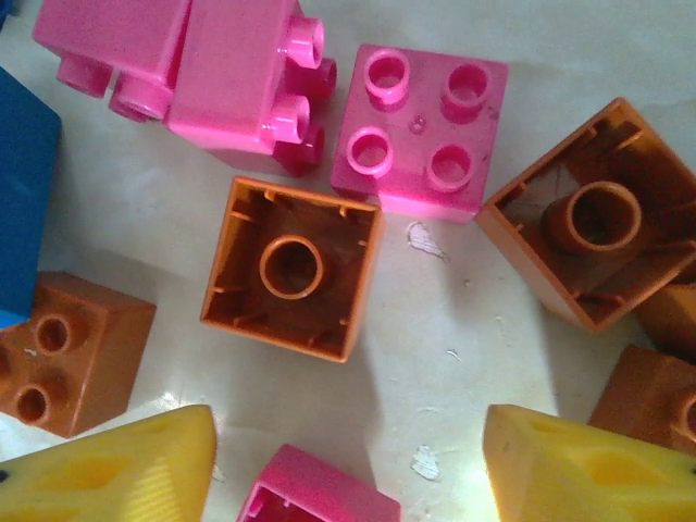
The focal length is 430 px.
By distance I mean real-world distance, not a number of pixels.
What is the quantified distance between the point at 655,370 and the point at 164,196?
0.123 metres

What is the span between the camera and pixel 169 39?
3.28 inches

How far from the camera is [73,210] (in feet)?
0.393

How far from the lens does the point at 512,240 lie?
0.268ft

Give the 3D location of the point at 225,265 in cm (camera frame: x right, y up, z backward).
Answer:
(-2.6, 0.0, -9.0)

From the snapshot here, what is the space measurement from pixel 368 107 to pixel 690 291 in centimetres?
6.8

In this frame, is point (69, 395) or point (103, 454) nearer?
point (103, 454)

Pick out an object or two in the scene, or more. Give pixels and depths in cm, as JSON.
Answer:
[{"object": "blue brick", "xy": [22, 197], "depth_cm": 10.0}, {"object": "pink brick", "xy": [321, 492], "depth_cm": 9.2}]

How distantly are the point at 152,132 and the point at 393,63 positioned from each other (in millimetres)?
70

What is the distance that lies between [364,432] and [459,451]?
2.3 cm

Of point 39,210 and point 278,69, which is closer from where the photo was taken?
point 278,69

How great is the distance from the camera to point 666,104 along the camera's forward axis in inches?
3.89

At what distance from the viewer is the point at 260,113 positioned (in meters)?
0.080

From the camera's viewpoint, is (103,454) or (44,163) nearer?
(103,454)

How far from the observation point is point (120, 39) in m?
0.084

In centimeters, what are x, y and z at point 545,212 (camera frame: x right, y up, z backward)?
(4.4, 1.2, -9.6)

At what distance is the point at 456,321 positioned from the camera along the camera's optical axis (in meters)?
0.104

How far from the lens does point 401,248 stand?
10.6 centimetres
